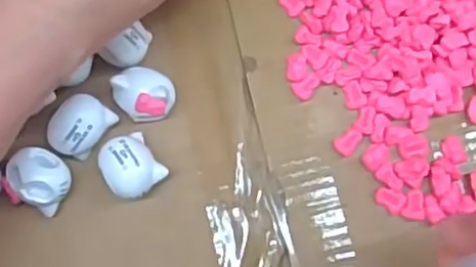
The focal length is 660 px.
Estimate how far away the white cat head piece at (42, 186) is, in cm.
26.5
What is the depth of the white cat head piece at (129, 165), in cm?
26.6
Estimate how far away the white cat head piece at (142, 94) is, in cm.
27.7
